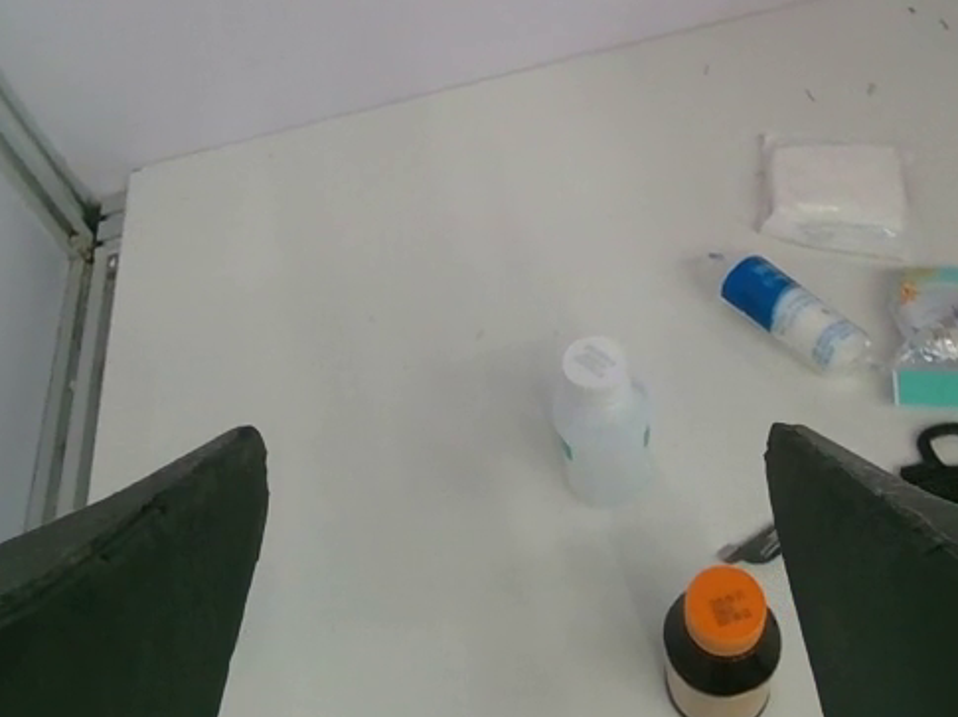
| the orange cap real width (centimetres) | 3 |
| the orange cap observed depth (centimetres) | 30 |
